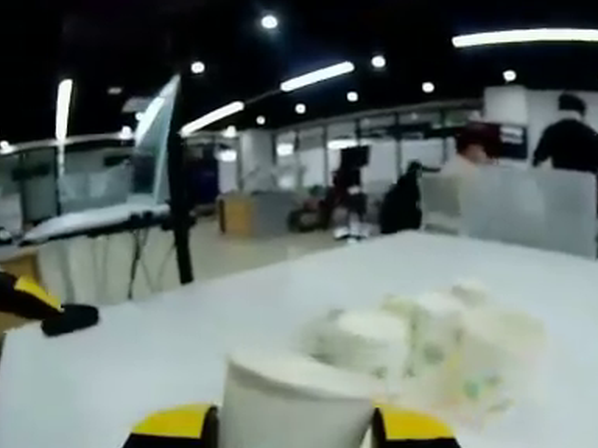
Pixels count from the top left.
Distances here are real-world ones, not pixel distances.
Query: How much is the distance from pixel [443, 399] to pixel [399, 114]?
Result: 583cm.
Query: Compared with pixel [198, 162], is pixel [443, 399] farther from the camera? Return a boolean.
Result: False
Query: the depth at pixel [279, 11]?
Result: 306cm.
Query: How long would a straight line from pixel [466, 283] to pixel [198, 162] be?
Result: 590cm.
Query: From the camera's point of view, which is nearer: pixel [399, 114] or pixel [287, 431]?
Result: Pixel [287, 431].
Query: Is pixel [318, 165] at less than 1000cm from the camera? Return a boolean.
Result: True
Query: what depth is pixel [466, 283] at
Result: 30cm.
